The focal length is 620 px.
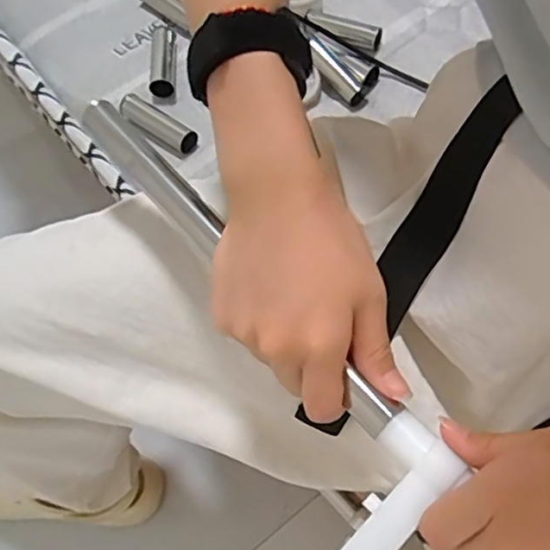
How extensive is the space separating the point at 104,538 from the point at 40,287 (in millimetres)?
523

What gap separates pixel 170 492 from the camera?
839 mm

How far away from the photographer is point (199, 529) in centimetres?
81.0

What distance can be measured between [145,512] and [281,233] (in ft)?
2.06

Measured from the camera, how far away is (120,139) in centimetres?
37.6

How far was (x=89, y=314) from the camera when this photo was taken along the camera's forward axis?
16.21 inches

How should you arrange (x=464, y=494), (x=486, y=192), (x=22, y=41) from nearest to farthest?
(x=464, y=494), (x=486, y=192), (x=22, y=41)

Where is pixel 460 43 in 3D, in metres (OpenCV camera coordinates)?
(0.180, -0.223, 0.586)

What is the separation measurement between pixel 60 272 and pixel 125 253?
1.68 inches

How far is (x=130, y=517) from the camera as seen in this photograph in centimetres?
79.5

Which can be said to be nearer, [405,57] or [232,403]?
[232,403]

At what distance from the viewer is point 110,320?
41.0cm

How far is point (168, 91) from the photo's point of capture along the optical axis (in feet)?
1.96

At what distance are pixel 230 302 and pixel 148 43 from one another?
0.42 metres

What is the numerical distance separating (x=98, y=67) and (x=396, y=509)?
52.8 cm

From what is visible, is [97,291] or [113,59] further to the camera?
[113,59]

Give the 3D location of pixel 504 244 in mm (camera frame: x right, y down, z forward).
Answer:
(119, -16, 309)

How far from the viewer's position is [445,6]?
61.2 centimetres

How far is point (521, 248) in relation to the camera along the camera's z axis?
0.30 meters

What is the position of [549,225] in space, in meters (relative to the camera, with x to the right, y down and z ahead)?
(0.134, -0.024, 0.289)

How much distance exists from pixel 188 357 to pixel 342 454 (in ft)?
0.40

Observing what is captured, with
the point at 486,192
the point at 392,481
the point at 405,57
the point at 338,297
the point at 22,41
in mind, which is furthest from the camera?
the point at 22,41

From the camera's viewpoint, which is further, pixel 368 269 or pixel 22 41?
pixel 22 41
